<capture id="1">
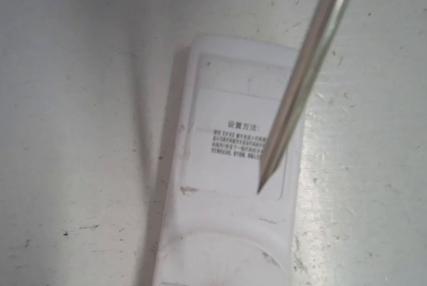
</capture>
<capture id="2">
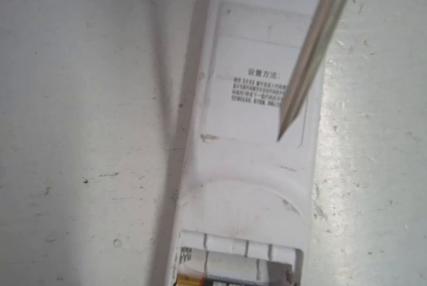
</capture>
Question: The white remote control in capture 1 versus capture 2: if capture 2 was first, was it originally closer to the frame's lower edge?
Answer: no

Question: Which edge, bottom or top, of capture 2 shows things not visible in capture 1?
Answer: bottom

